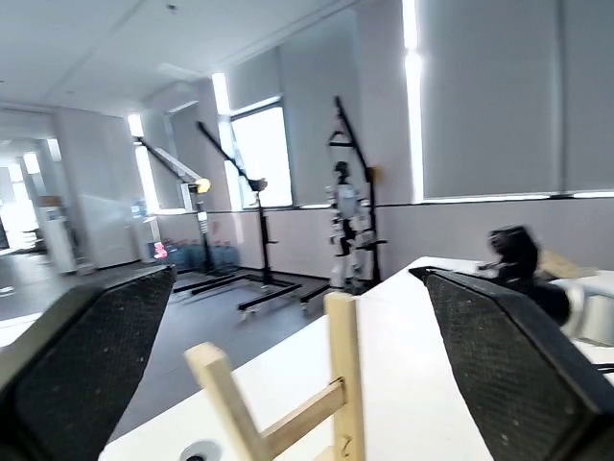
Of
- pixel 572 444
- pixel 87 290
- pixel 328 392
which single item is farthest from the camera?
pixel 328 392

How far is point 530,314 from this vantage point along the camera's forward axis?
6.1 centimetres

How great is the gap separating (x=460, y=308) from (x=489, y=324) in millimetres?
11

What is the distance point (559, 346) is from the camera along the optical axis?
0.176 feet

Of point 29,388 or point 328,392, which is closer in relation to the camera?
point 29,388

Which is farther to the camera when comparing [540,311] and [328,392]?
[328,392]

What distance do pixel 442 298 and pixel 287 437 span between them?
0.20m

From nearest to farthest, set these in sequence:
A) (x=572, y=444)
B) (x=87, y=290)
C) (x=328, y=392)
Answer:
(x=572, y=444) → (x=87, y=290) → (x=328, y=392)

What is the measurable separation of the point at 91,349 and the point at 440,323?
3.59 inches

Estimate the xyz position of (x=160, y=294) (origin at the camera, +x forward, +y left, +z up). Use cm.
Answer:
(9.0, 4.5, -1.3)

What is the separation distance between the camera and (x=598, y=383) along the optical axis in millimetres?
46

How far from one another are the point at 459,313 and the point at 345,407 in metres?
0.23

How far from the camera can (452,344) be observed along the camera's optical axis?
0.08 metres

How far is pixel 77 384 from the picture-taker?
0.06m

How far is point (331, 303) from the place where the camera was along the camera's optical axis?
278 mm

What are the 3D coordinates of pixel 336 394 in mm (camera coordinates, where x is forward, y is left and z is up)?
(259, -26, -127)

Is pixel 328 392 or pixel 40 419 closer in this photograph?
pixel 40 419

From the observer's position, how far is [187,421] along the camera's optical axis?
475 mm

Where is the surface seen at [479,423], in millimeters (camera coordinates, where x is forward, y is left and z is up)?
(72, -42, -42)

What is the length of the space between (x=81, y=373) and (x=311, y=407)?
21.1 centimetres

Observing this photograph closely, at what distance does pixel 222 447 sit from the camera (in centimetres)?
42.4

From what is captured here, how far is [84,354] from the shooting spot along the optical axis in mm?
64
